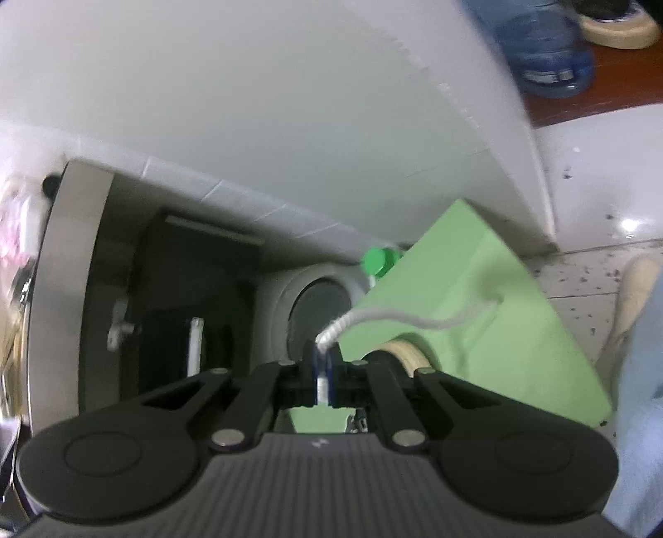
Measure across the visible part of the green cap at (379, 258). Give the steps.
True span ≈ 5.8 cm
Opposite edges: (365, 273), (390, 248)
Span in the image = sqrt((390 - 365)^2 + (273 - 248)^2) = 35 px
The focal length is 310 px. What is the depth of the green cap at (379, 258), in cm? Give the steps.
Depth = focal length * true span / span in the image = 310 * 5.8 / 35 = 51.4 cm
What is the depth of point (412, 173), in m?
0.29
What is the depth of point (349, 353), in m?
0.44
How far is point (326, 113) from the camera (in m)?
0.22
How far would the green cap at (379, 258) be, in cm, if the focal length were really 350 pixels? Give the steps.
Depth = focal length * true span / span in the image = 350 * 5.8 / 35 = 58.0 cm
